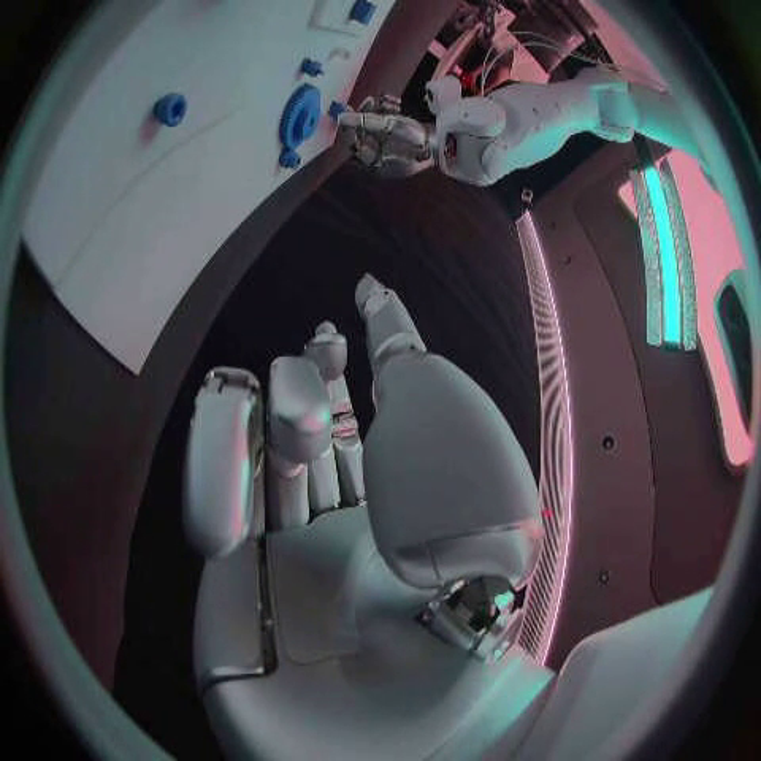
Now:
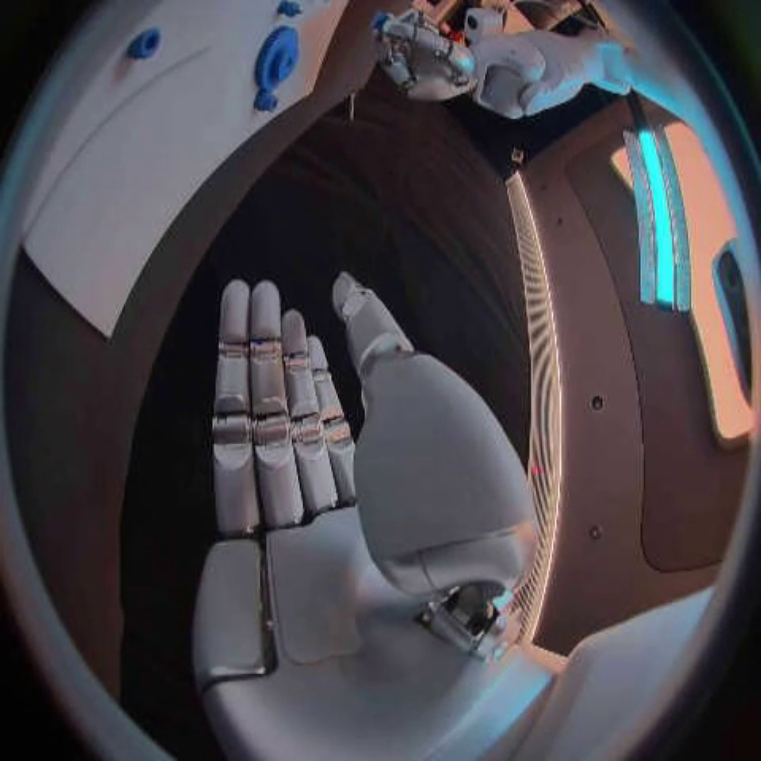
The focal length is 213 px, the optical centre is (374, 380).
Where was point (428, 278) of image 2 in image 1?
[440, 322]
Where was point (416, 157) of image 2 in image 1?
[429, 201]
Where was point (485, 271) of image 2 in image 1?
[496, 314]
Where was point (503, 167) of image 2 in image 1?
[513, 207]
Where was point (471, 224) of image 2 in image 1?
[482, 267]
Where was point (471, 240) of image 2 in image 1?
[482, 283]
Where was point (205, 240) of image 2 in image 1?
[230, 284]
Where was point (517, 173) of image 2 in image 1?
[527, 212]
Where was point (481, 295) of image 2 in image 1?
[491, 338]
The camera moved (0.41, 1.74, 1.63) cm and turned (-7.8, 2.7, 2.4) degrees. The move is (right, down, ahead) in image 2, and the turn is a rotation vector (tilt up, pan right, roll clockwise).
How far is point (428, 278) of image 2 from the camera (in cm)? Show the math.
In image 1: (440, 322)
Lens distortion: too large to triangulate
Estimated depth ≈ 94.7 cm
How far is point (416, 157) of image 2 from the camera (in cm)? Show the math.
In image 1: (429, 201)
Lens distortion: too large to triangulate
Estimated depth ≈ 105.4 cm
